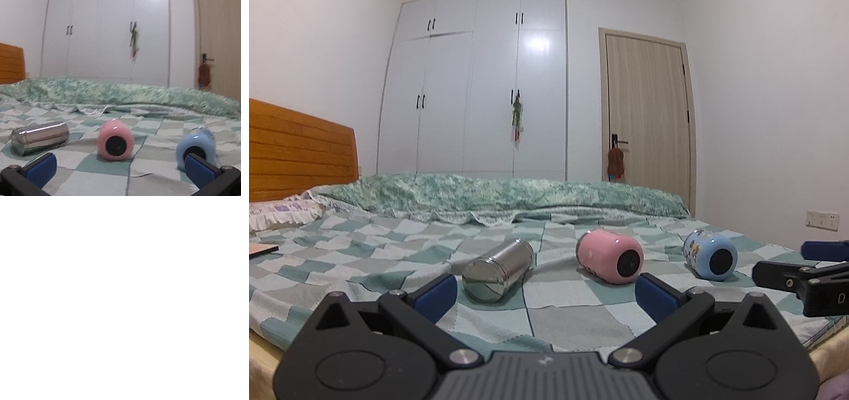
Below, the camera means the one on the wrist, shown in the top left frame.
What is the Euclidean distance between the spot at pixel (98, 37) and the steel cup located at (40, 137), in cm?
219cm.
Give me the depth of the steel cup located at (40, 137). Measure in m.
0.43m.
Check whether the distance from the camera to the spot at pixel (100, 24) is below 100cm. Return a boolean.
False
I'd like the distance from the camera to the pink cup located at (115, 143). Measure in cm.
41cm.
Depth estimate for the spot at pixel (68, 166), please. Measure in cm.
37cm.
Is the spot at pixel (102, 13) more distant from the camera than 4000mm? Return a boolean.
False
